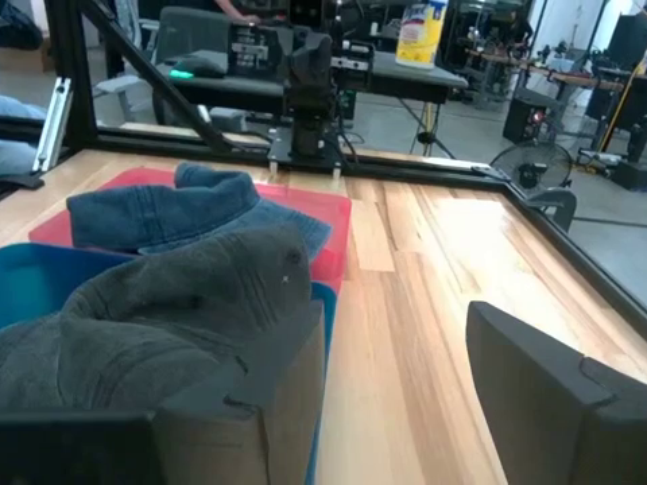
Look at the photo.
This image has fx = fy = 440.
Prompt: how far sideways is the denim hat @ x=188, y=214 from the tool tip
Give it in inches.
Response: left by 6

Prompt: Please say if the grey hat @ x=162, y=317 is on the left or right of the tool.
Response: left

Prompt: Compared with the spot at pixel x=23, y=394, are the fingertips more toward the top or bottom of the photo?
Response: Top

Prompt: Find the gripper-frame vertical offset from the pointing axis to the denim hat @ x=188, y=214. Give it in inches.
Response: down by 2

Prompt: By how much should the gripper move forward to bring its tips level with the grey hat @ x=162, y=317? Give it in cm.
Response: 13

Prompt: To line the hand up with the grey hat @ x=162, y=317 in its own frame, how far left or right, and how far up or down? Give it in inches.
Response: left by 5 and down by 3

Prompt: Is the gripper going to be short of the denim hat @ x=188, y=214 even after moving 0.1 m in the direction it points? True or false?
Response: True

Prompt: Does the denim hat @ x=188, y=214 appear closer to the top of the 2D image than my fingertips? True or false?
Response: True

